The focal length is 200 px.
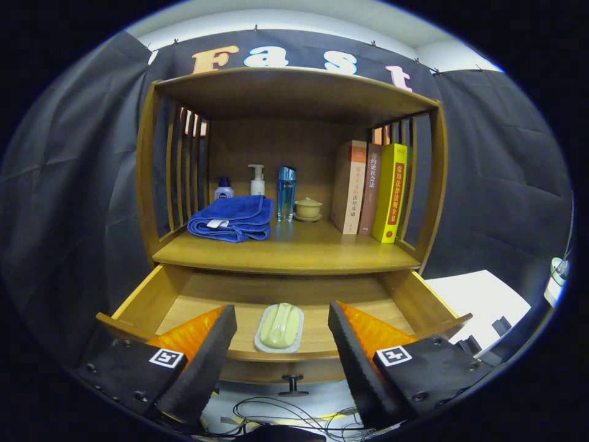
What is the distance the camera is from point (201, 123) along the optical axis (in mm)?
478

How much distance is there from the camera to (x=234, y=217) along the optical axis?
0.429 m

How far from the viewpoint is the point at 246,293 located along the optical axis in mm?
409

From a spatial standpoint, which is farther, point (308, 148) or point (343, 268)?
point (308, 148)

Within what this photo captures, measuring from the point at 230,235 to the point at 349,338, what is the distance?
0.369m

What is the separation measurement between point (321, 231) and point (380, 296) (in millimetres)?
245

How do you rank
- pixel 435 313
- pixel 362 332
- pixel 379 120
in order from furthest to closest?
1. pixel 379 120
2. pixel 435 313
3. pixel 362 332

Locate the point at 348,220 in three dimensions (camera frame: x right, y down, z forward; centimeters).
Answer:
(14.0, -0.2, 51.2)

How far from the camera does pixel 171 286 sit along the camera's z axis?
0.335m

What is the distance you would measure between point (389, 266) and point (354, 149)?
0.326 m

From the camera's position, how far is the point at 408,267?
350 mm

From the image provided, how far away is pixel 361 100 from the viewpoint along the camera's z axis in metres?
0.351

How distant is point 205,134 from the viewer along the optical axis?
538 millimetres

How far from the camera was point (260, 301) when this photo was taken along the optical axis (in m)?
0.388

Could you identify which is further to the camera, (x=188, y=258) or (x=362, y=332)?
(x=188, y=258)

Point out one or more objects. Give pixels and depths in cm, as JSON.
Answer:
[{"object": "countertop", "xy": [305, 251], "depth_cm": 39.6}, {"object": "shelf roof", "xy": [293, 93], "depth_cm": 34.9}, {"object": "small lidded cup", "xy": [308, 208], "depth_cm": 58.0}, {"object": "folded blue towel", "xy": [234, 217], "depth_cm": 42.7}, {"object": "green scrub brush", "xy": [280, 328], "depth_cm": 27.6}, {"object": "tall blue bottle", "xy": [286, 193], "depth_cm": 59.0}]

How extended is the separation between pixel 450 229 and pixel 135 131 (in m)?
1.801

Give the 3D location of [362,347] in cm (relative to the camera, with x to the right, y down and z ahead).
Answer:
(3.7, 7.4, 7.9)
